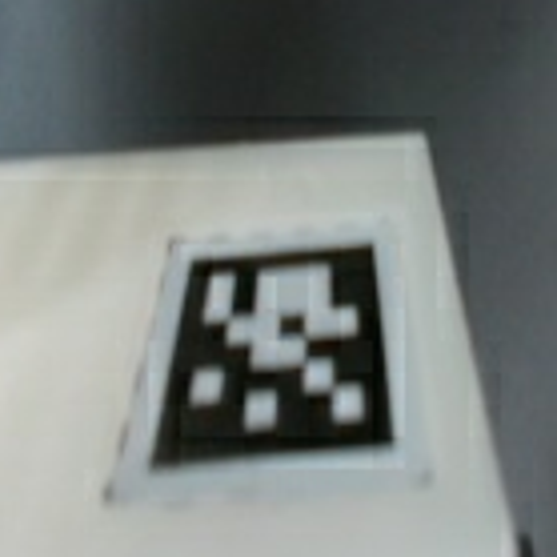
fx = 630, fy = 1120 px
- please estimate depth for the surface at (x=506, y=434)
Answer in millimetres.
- 142 mm, roughly.
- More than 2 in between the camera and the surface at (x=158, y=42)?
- yes
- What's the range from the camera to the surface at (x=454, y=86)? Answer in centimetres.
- About 12.3 cm.
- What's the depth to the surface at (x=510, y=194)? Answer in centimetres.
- About 12.7 cm.
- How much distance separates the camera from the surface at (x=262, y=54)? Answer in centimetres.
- 12.7 cm.
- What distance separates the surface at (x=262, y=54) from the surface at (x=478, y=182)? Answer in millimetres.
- 47 mm
